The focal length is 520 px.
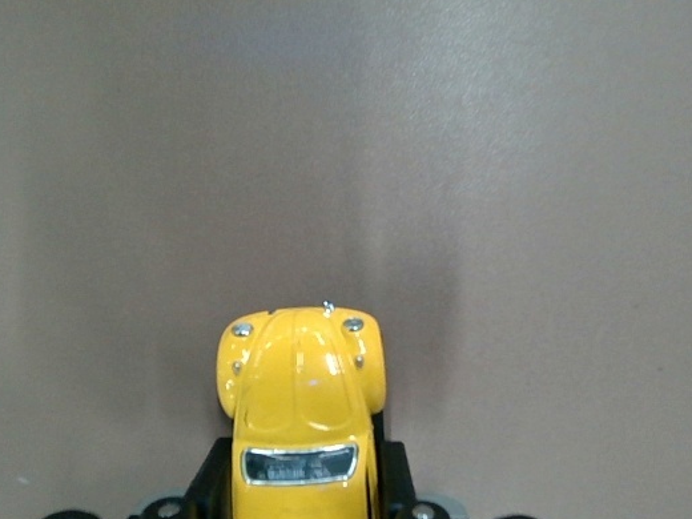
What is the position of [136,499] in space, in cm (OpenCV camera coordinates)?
(-6.8, 7.8, 16.2)

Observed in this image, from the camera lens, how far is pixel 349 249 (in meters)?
0.165

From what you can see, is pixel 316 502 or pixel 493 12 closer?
pixel 316 502

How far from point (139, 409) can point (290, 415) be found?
66 millimetres

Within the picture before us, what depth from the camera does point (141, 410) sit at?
6.43 inches

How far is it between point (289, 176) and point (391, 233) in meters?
0.037

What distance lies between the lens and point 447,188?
166 mm

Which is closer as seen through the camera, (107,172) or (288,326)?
(288,326)

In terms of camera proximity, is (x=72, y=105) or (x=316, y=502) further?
(x=72, y=105)

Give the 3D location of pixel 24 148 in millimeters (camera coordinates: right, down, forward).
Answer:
(-103, -36, 165)

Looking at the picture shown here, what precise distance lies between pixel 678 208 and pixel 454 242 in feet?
0.243

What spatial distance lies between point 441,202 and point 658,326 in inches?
3.21

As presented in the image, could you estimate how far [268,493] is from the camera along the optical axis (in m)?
0.119

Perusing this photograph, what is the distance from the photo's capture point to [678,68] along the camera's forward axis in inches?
6.60

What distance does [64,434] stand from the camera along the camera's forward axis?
16.3 centimetres

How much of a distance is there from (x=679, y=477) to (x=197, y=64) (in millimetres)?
206

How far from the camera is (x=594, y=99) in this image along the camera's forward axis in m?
0.167

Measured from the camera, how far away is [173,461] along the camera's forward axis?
0.163 m

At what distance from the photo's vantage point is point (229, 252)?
165 millimetres

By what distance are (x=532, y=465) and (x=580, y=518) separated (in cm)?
2.4

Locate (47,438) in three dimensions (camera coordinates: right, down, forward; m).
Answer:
(-0.096, 0.058, 0.163)
